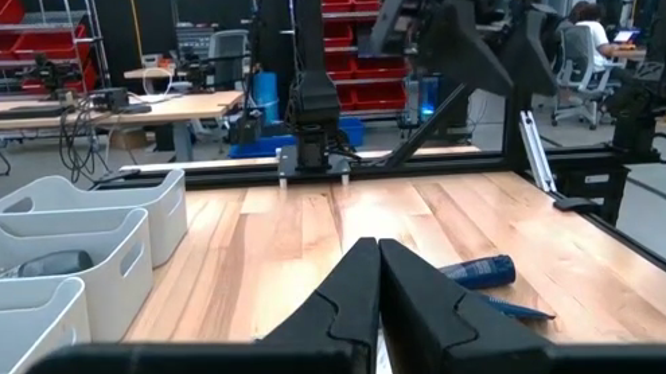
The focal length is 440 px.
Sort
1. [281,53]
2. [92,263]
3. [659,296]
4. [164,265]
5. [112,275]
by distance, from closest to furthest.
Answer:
[112,275]
[659,296]
[92,263]
[164,265]
[281,53]

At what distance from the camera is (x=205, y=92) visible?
8.741 feet

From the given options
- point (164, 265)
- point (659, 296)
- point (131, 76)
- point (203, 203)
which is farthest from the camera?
point (131, 76)

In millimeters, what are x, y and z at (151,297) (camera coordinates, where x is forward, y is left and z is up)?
(447, 186, -114)

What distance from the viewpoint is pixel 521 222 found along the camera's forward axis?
57.6 centimetres

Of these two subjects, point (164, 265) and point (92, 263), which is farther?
point (164, 265)

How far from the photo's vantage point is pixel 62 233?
1.529 ft

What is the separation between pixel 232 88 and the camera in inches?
114.61

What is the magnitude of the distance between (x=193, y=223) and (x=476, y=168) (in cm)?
49.2

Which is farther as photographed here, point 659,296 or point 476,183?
point 476,183

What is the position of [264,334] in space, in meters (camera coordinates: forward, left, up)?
(0.385, 0.060, -0.130)

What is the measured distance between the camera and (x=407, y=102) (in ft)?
12.722

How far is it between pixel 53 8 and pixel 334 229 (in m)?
4.616

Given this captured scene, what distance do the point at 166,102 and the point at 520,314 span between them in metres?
2.098

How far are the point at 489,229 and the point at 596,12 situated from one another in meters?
4.341

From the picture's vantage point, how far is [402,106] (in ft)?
12.831

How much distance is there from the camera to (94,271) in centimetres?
33.8

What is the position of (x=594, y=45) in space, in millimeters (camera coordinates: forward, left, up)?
(3474, -2122, 1154)

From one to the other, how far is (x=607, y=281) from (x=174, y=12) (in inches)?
174.18

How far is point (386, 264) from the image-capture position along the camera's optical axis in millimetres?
89

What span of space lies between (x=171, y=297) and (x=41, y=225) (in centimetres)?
16.4

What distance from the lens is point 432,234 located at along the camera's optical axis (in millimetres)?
556
